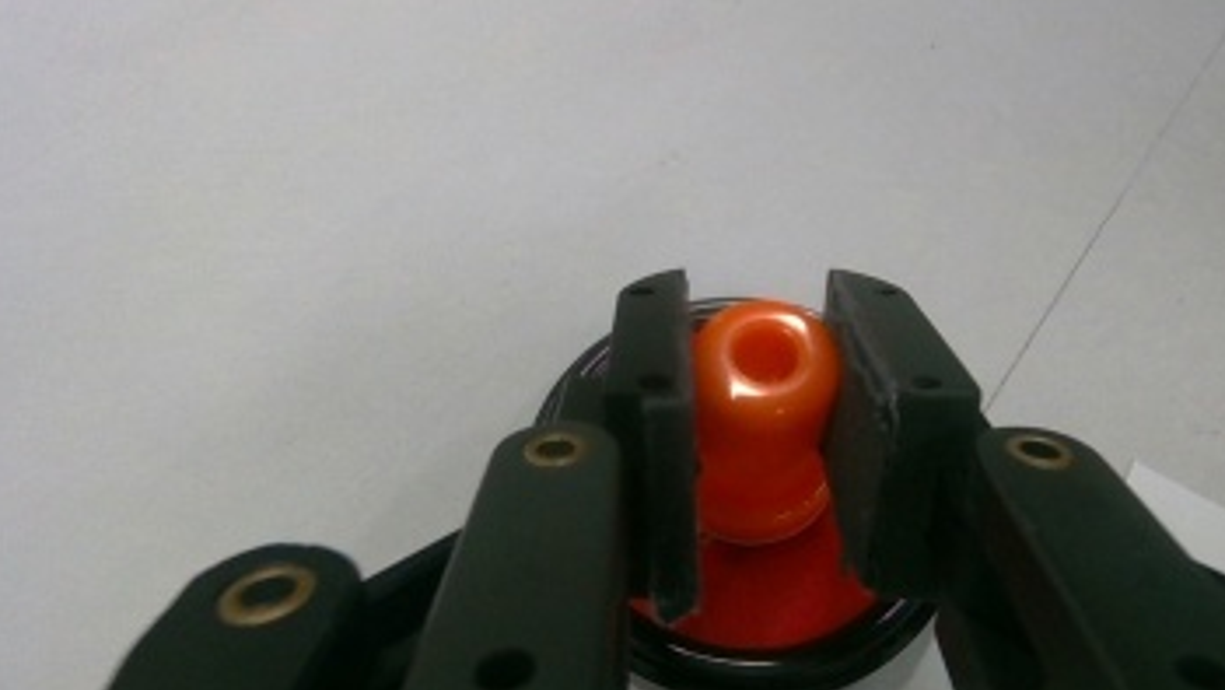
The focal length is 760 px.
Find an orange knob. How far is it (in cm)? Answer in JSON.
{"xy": [761, 348], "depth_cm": 9.7}
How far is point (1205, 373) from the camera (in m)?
0.146
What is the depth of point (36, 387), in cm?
13.4
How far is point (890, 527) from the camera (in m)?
0.080
